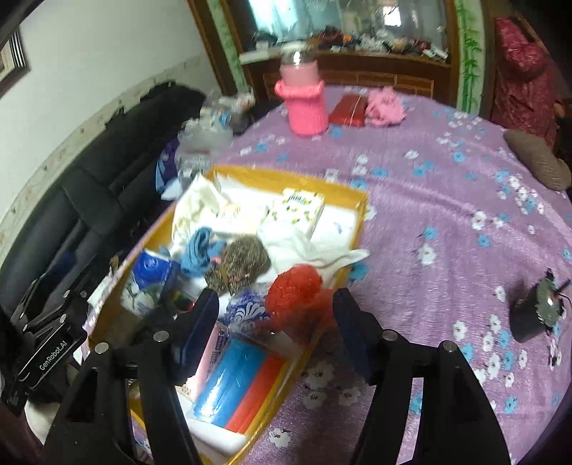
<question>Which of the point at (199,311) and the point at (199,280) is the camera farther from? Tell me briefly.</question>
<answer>The point at (199,280), by depth.</answer>
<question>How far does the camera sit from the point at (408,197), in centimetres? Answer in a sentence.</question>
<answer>It's 24.5cm away.</answer>
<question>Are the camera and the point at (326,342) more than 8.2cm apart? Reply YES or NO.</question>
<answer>YES</answer>
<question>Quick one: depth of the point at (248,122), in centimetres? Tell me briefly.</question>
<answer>Looks like 105.9cm.</answer>
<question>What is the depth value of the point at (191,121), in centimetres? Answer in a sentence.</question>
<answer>The depth is 92.4cm.</answer>
